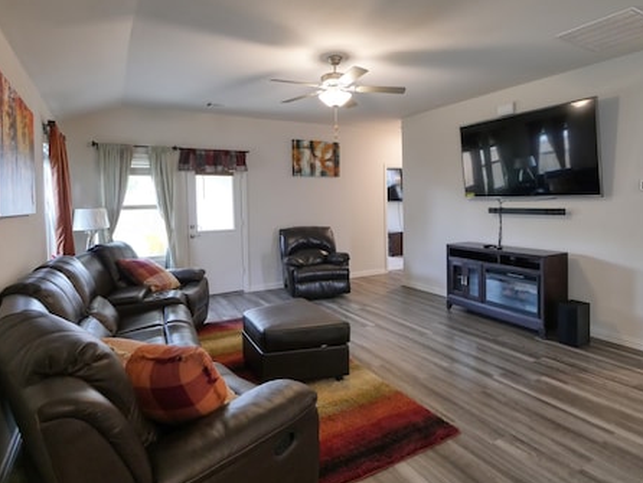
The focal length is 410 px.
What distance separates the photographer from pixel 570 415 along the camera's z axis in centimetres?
255

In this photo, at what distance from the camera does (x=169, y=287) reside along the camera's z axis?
4.09 m

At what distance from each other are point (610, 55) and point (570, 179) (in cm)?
114

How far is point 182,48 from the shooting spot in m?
3.21

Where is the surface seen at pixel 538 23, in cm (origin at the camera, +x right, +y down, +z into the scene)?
(155, -156, 272)

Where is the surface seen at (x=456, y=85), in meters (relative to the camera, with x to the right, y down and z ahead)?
(1.49, -1.73, 4.29)

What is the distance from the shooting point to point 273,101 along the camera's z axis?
4.98 metres

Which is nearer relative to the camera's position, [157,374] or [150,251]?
[157,374]

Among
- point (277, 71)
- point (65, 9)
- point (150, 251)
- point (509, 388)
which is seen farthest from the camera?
point (150, 251)

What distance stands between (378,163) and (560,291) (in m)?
3.94

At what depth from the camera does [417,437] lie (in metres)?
2.38

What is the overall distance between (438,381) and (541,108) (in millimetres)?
2938

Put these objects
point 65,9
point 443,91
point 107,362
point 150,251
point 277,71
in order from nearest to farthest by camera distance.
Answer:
1. point 107,362
2. point 65,9
3. point 277,71
4. point 443,91
5. point 150,251

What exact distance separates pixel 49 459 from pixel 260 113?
5138 millimetres

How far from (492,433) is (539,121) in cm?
306

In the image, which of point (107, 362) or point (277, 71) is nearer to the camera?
point (107, 362)

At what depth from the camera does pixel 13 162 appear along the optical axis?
8.15 ft

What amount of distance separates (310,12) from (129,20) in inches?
47.1

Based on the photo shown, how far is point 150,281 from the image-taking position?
400 cm

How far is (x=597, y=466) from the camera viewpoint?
209cm

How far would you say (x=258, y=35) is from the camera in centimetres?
294

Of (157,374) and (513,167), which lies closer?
(157,374)

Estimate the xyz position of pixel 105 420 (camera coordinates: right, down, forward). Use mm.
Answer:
(-585, 482, 1177)
